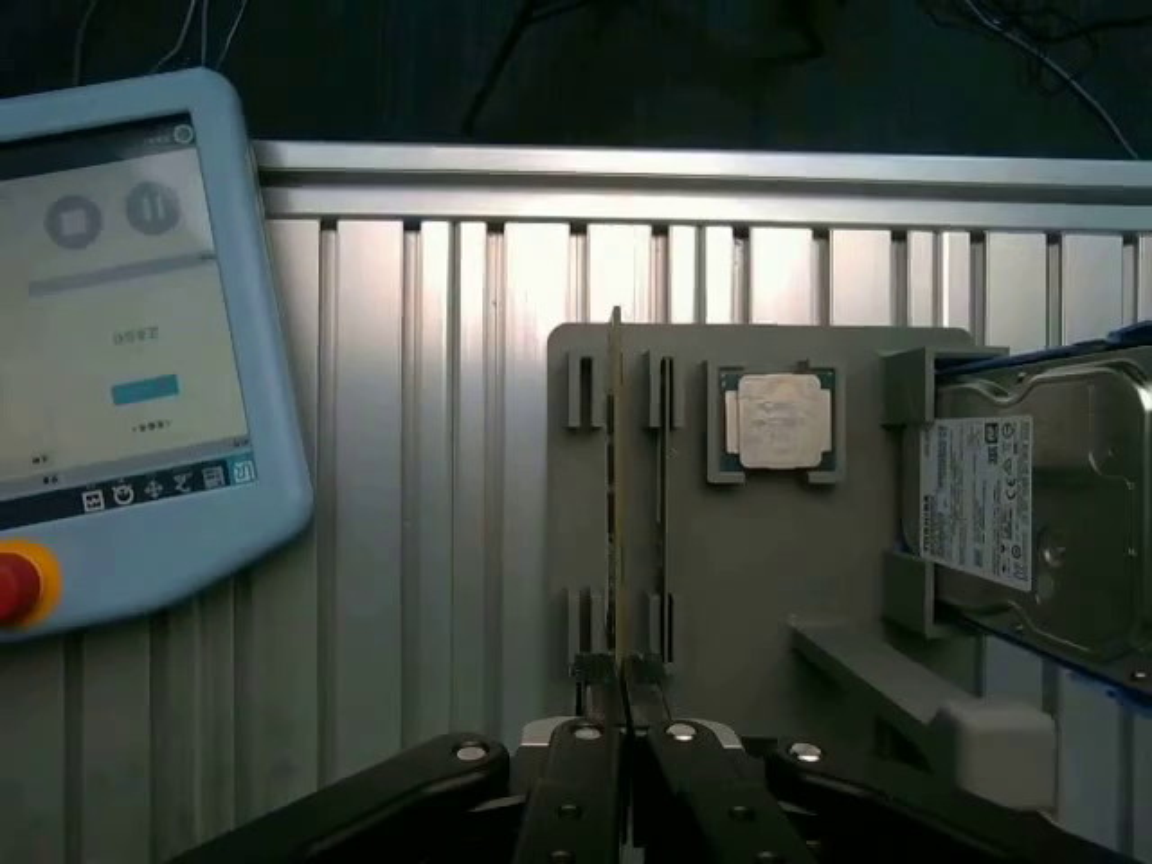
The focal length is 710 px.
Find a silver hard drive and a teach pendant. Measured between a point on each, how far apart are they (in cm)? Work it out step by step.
Silver hard drive: at (1044, 522), depth: about 23.6 cm
Teach pendant: at (128, 360), depth: about 30.2 cm
Offset across the image: about 35.6 cm
Depth offset = 30.2 - 23.6 = 6.6 cm
Straight-line distance = sqrt(offset across the image^2 + depth offset^2) = sqrt(35.6^2 + 6.6^2) = 36.2 cm
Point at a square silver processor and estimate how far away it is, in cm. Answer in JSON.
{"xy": [780, 420], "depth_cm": 32.3}
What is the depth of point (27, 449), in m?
0.299
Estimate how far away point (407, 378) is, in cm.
34.1
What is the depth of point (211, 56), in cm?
115.7
